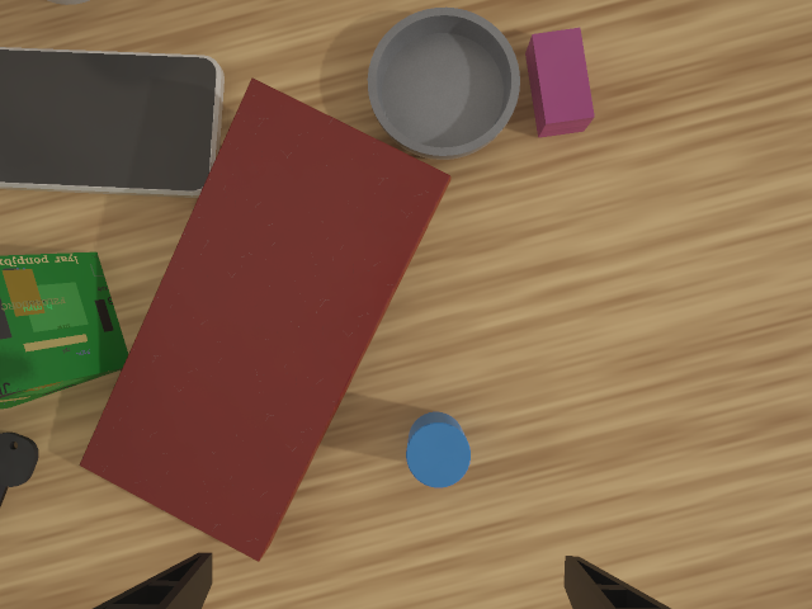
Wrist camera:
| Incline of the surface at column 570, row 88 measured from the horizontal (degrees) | 0 |
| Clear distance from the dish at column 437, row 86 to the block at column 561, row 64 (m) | 0.008 |
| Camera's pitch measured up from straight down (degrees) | 4 |
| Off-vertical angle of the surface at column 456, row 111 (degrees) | 90 |
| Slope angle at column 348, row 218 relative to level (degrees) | 9 |
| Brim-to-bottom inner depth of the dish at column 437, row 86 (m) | 0.013 |
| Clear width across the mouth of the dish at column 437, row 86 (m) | 0.064 |
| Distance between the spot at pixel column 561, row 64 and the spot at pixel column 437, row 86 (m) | 0.059 |
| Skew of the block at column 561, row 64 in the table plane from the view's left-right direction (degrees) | 82 |
